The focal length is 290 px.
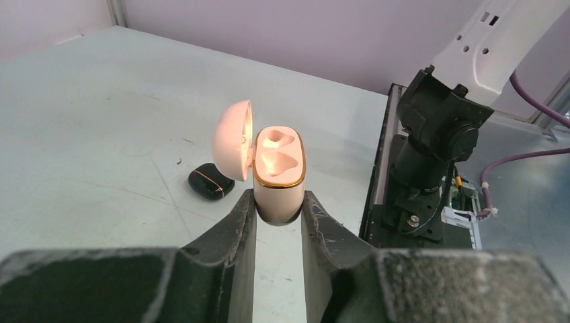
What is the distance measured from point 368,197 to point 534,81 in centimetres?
45.5

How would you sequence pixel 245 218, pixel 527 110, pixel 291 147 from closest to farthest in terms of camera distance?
pixel 245 218 < pixel 291 147 < pixel 527 110

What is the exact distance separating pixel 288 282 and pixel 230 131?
21.5 cm

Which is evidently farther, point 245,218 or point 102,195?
point 102,195

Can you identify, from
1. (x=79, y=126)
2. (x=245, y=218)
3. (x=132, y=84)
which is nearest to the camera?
(x=245, y=218)

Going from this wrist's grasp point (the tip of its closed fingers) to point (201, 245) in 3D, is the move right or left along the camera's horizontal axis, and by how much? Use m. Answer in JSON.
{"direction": "left", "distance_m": 0.021}

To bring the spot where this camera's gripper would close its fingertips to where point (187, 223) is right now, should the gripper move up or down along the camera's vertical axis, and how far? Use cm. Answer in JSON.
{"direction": "down", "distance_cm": 5.1}

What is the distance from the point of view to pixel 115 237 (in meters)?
0.299

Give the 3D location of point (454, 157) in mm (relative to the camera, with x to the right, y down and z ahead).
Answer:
(182, -5, 311)

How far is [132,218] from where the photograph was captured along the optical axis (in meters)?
0.319

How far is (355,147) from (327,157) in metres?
0.059

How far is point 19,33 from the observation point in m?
0.568

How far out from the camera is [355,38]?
0.610 m

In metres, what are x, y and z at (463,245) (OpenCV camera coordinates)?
(0.206, 0.097, 0.335)

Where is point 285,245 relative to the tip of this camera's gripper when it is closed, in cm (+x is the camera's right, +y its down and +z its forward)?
(0.1, 7.3, 16.6)

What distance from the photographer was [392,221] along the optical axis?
1.132ft

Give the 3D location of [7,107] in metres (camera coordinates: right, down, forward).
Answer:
(-0.431, -0.084, 0.441)

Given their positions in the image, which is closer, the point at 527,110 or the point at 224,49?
the point at 527,110

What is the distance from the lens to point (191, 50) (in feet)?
2.217

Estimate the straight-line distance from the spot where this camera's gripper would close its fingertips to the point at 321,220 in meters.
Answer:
0.049

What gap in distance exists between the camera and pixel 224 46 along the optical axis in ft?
2.357

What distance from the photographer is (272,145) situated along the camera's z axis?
0.142 meters

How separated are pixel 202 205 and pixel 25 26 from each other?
1.906ft

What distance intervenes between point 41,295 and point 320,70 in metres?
0.690

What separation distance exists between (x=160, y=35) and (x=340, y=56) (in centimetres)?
48.0

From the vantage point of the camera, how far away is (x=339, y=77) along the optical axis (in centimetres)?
66.9
